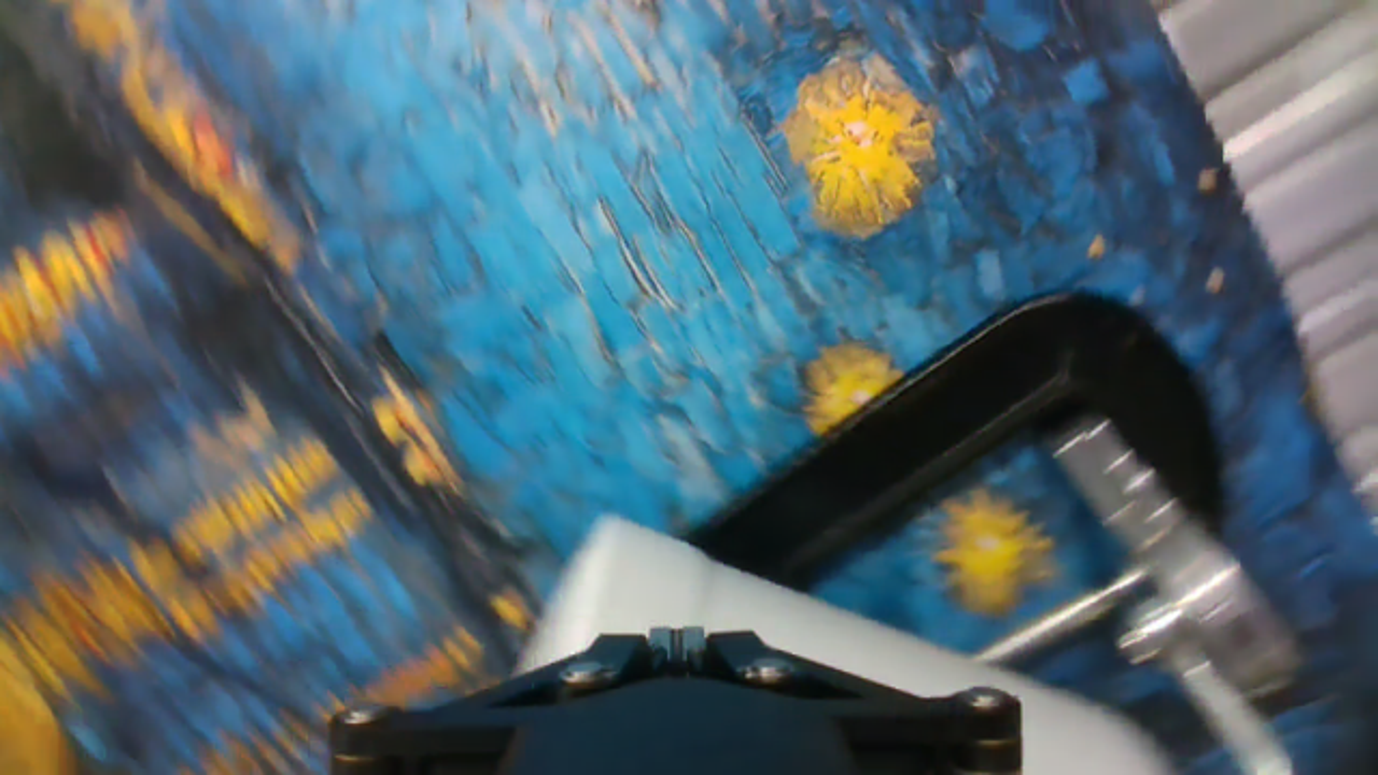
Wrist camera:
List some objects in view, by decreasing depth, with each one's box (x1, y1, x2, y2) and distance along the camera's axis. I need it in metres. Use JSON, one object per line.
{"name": "yellow object", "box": [934, 491, 1053, 616], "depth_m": 0.427}
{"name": "black metal C-clamp", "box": [689, 293, 1300, 775], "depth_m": 0.404}
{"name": "yellow object", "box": [805, 342, 902, 435], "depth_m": 0.401}
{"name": "yellow object", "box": [782, 56, 934, 239], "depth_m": 0.370}

